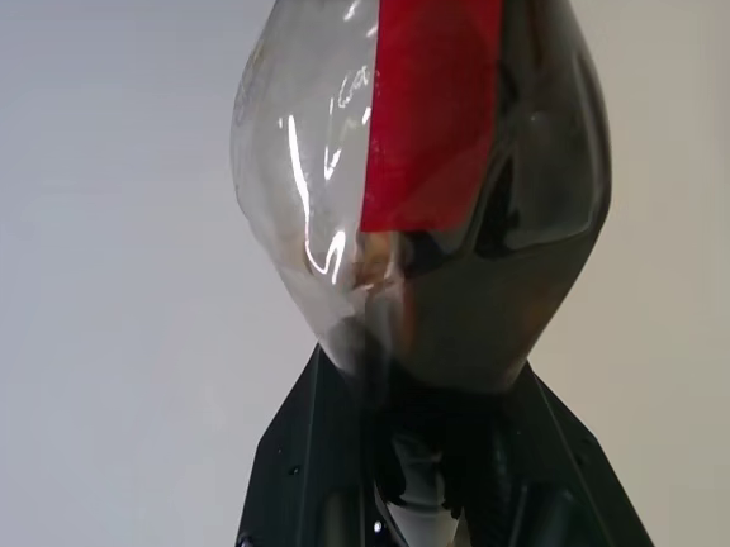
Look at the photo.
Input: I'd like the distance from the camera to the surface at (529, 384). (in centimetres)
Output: 7.2 centimetres
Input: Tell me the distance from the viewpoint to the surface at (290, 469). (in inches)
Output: 2.4 inches
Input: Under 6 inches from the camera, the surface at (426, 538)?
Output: yes
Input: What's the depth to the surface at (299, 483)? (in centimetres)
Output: 6.0 centimetres
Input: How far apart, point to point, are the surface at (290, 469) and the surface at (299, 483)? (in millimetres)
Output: 2 millimetres
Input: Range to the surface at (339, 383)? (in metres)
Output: 0.070 metres
